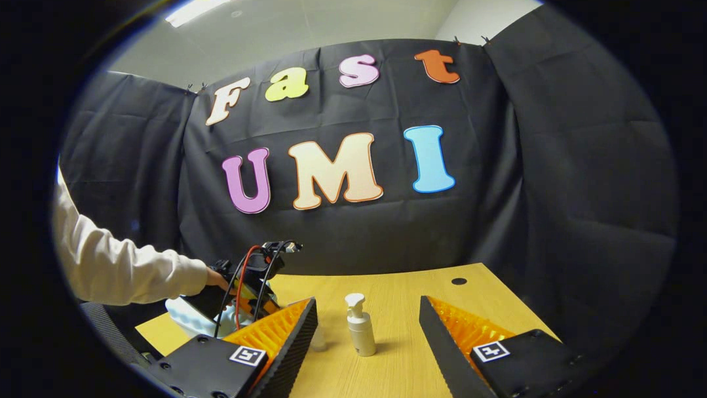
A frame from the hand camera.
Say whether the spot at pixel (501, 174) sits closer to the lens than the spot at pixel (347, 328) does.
No.
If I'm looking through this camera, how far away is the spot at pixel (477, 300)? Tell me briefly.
The depth is 462 mm.
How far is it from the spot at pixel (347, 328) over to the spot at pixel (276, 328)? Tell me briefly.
Roughly 471 mm.
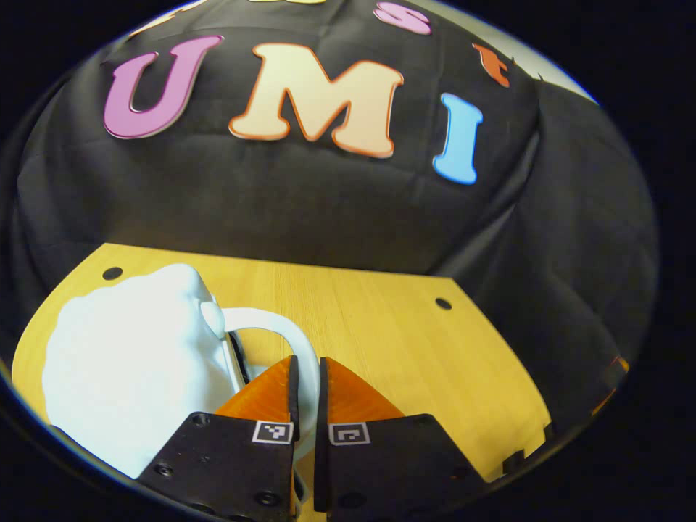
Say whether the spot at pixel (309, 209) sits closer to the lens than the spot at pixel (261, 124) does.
No.
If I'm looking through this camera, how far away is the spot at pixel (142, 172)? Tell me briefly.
The depth is 314 mm.
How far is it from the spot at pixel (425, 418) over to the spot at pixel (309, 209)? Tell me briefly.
Roughly 476 mm.
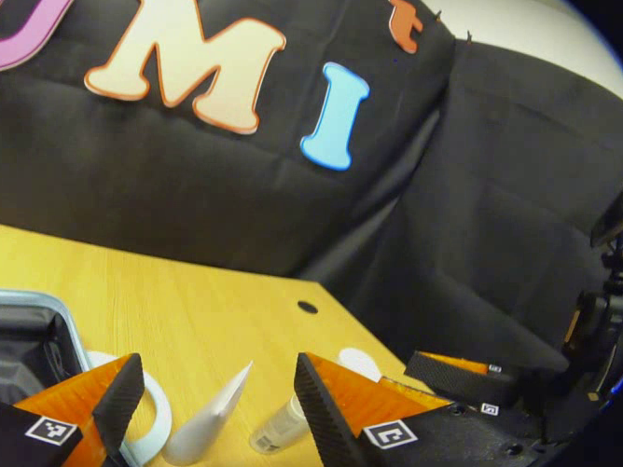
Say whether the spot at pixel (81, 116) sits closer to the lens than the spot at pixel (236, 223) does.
Yes.
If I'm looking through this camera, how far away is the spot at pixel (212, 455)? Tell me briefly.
The depth is 212 mm.
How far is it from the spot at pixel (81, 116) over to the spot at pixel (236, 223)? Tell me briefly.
Roughly 402 mm.
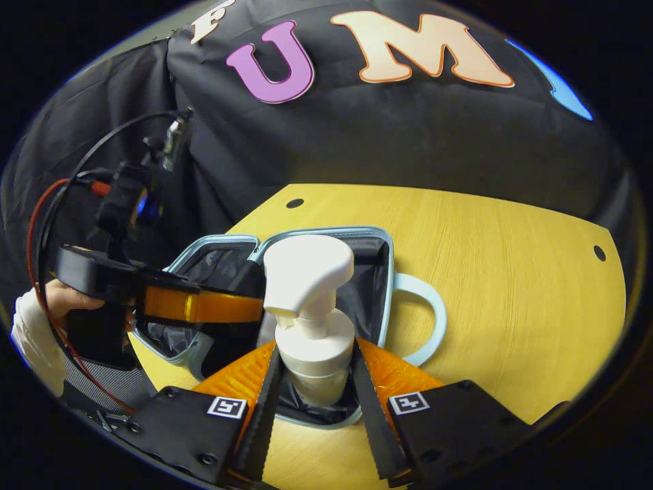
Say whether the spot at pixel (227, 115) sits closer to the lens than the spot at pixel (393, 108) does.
No.
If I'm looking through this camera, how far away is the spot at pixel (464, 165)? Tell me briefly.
The depth is 421 mm.
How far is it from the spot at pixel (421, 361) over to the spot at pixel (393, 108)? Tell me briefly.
Roughly 560 mm.
